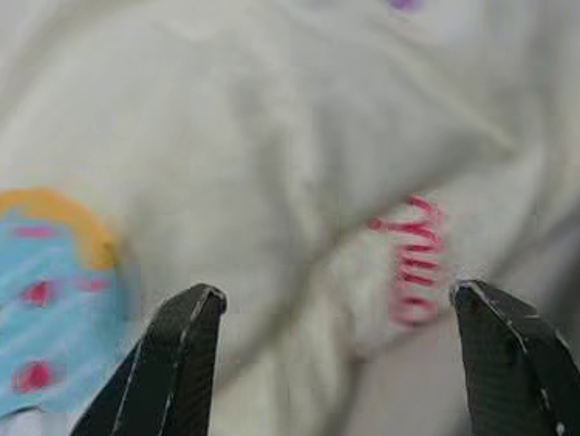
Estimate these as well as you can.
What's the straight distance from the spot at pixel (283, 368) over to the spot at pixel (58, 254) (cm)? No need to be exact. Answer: about 12 cm
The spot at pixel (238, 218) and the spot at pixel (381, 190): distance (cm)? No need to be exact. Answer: about 7 cm
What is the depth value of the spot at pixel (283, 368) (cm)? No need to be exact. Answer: about 30 cm
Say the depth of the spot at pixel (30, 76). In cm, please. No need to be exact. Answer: about 34 cm
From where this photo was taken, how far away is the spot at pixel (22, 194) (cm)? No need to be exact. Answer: about 30 cm
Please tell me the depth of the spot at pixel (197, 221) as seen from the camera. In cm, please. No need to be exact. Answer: about 28 cm
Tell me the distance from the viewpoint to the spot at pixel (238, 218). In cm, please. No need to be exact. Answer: about 29 cm
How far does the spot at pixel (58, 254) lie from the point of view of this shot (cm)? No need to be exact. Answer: about 27 cm
